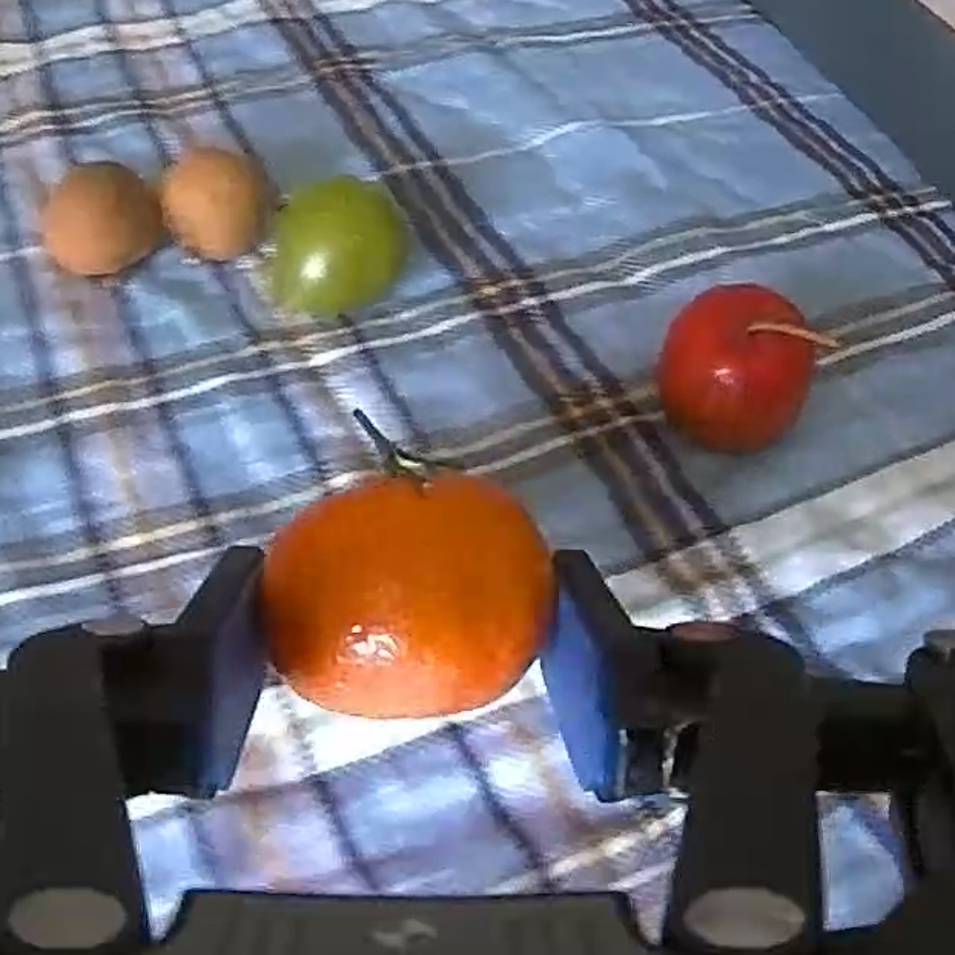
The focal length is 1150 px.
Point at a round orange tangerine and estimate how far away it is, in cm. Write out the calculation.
Location: (409, 594)
Opposite edges: (292, 520), (524, 675)
Span in pixels = √((524 - 292)² + (675 - 520)²) = 279 px
Physical span ≈ 3.4 cm
Distance from the camera = focal length × physical span / span in pixels = 1150 × 3.4 / 279 = 14.0 cm
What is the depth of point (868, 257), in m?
0.250
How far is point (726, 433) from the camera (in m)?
0.200
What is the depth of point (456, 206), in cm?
26.1
